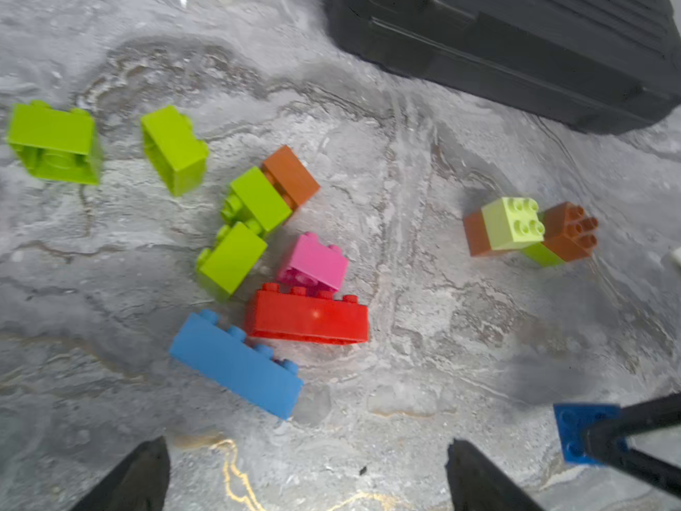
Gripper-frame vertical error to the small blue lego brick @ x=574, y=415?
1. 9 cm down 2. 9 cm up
1.
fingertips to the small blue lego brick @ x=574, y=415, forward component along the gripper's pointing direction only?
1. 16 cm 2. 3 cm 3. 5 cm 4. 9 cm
4.
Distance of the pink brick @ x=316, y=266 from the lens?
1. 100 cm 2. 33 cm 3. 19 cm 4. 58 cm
3.
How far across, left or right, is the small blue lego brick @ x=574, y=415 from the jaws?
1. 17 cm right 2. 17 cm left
1.
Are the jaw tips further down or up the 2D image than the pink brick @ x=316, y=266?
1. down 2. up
1.
